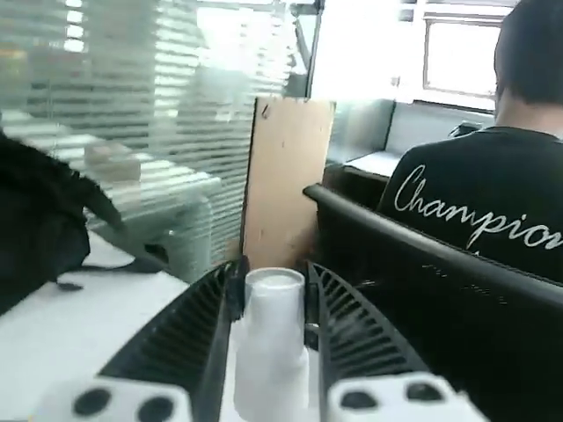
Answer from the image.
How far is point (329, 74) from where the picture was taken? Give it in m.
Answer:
About 1.158 m from the camera.
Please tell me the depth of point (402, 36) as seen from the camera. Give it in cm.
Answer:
About 146.4 cm from the camera.
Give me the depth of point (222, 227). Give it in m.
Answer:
0.999 m, roughly.
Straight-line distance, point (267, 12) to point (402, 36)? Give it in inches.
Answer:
It comes to 28.4 in.
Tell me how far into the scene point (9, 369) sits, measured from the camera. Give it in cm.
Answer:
It's roughly 38.5 cm from the lens.
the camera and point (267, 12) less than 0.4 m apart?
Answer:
no
